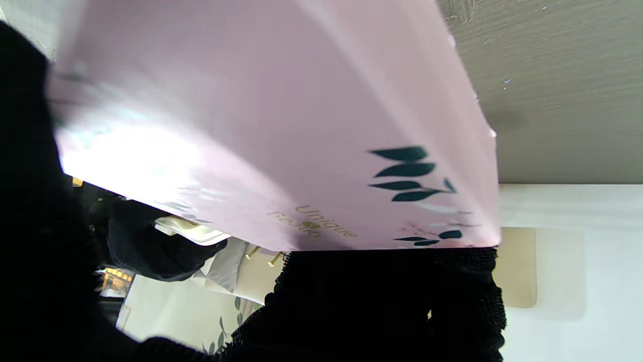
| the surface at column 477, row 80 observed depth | 22.8 centimetres |
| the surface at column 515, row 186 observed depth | 41.3 centimetres |
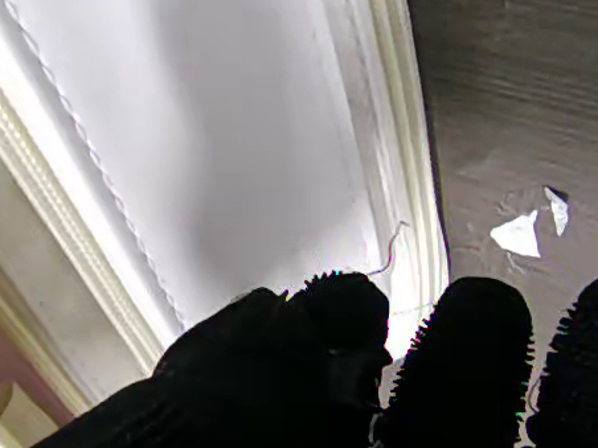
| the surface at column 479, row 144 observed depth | 15.9 centimetres |
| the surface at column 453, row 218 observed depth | 18.0 centimetres |
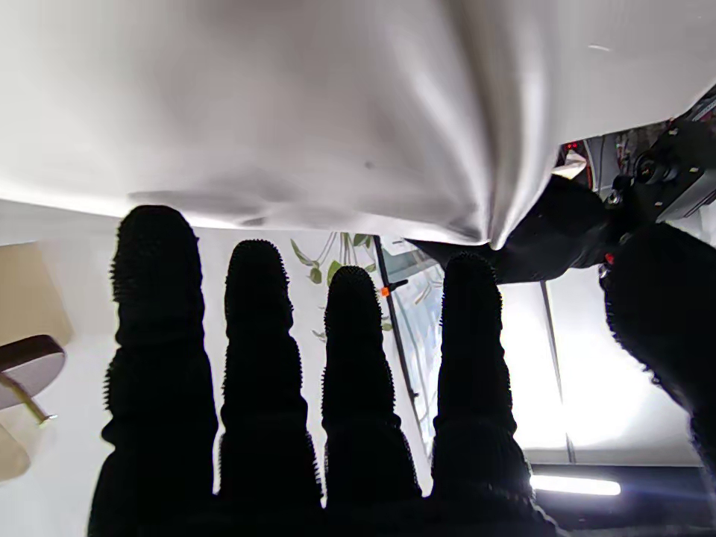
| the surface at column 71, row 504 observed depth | 41.1 centimetres |
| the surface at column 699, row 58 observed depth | 43.1 centimetres |
